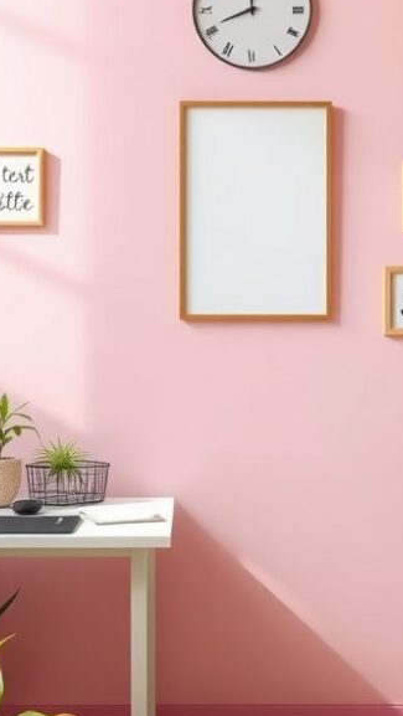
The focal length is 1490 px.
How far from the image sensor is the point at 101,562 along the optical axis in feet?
13.7

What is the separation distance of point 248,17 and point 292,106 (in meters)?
0.28

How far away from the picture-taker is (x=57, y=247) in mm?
4175

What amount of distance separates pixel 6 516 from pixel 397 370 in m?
1.21

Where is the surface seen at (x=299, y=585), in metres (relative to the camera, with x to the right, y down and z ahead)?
(0.28, 0.64, 4.18)

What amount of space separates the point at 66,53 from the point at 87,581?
1478 mm

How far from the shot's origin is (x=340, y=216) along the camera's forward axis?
4162 mm

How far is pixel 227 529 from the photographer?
13.7 feet

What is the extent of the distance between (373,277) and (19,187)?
1022 millimetres

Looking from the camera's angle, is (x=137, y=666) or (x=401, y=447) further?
(x=401, y=447)

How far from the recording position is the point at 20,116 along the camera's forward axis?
164 inches

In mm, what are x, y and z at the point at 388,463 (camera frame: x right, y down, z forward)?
(527, 297, 4169)

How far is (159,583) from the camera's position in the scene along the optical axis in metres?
4.18

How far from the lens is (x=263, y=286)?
416 cm

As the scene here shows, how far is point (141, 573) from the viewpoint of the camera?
3.27 meters

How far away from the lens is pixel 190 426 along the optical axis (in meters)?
4.18

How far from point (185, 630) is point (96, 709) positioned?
1.08ft

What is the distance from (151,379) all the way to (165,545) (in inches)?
39.1

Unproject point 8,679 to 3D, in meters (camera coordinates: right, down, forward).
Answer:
(-0.54, 0.90, 4.18)
